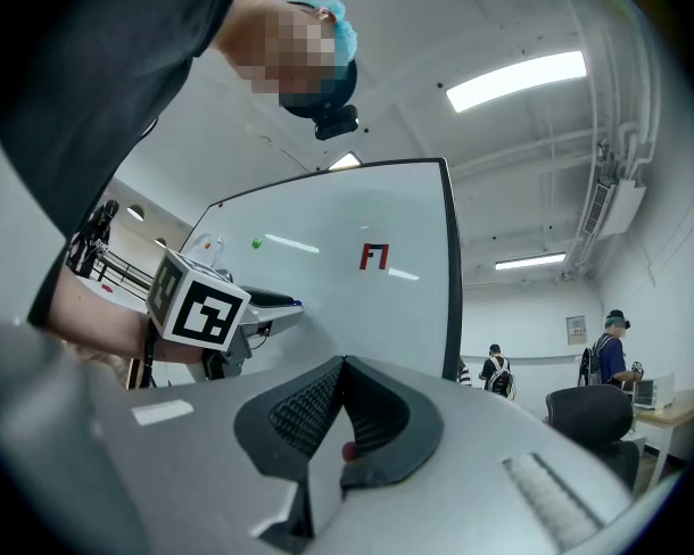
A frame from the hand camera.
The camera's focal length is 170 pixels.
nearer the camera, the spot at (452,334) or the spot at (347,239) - The spot at (452,334).
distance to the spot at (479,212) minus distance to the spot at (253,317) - 1966 millimetres.
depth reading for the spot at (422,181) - 358 millimetres.
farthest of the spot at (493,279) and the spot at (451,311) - The spot at (493,279).
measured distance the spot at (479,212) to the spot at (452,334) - 2908 millimetres.
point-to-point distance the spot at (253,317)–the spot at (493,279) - 4354 millimetres.
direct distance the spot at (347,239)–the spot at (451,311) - 234 millimetres.
